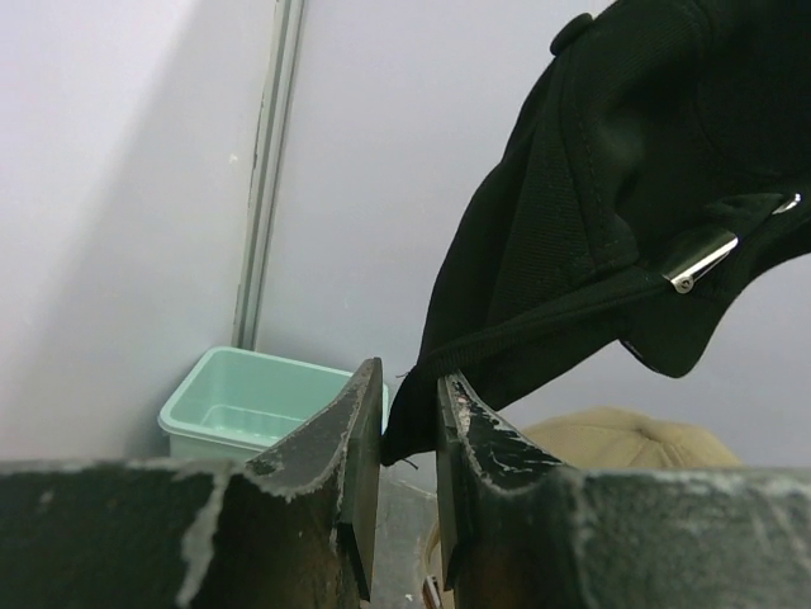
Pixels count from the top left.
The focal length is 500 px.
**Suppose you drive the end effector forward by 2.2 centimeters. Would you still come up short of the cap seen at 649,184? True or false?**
true

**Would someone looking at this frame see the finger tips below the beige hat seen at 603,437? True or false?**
false

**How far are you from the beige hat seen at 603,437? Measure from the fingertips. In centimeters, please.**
14.0 centimeters

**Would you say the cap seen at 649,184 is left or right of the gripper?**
right

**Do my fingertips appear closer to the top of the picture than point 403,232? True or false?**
false

